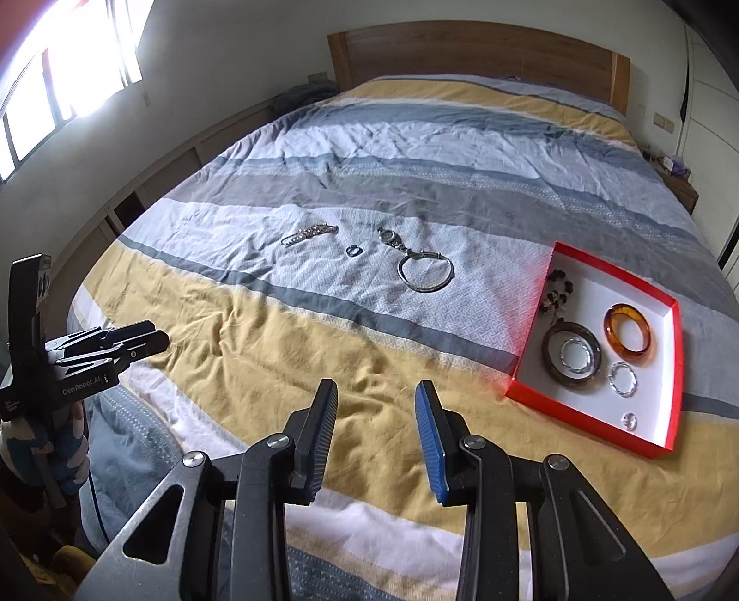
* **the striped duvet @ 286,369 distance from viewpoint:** 28.3 cm
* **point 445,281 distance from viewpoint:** 33.6 cm
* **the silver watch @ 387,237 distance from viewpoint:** 40.1 cm
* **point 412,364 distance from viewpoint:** 27.4 cm
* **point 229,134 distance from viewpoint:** 135.3 cm
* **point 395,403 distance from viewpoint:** 25.2 cm
